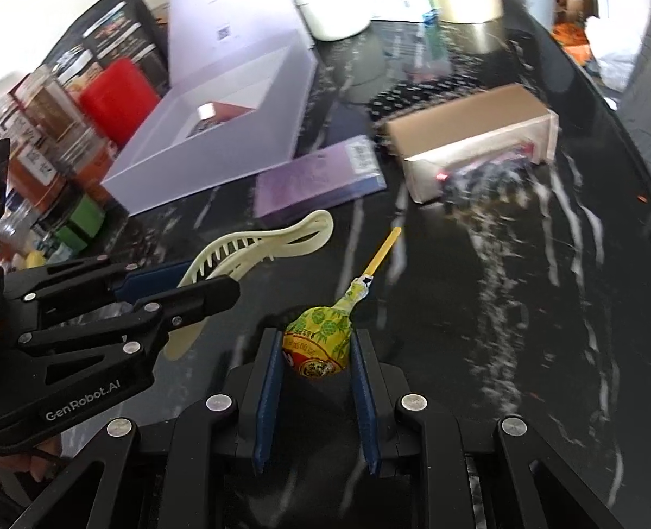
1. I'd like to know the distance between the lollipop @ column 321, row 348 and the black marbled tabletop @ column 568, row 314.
12.0 centimeters
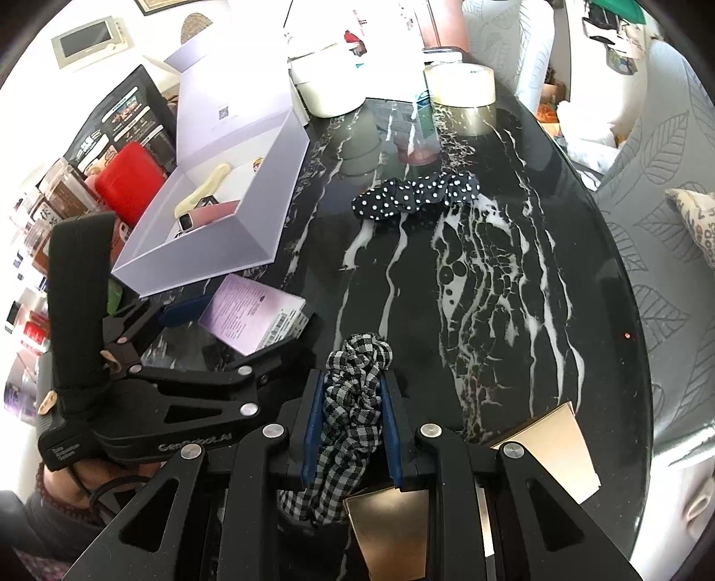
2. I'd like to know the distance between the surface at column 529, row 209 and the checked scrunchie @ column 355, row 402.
19.2 centimeters
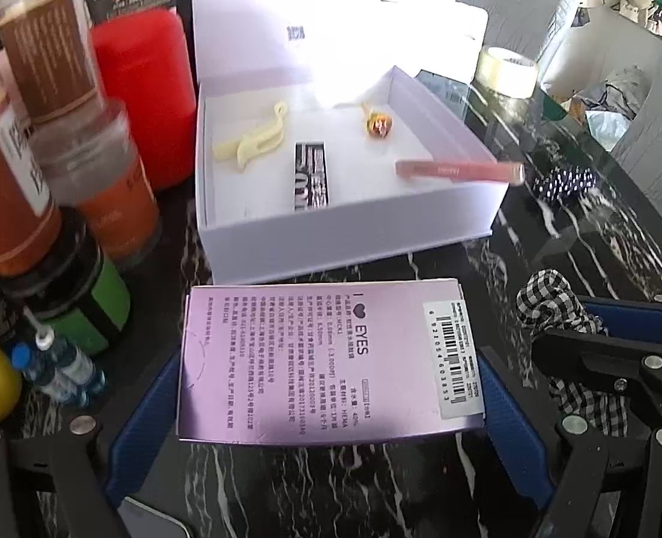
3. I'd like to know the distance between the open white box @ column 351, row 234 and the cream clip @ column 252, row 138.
15.0 centimeters
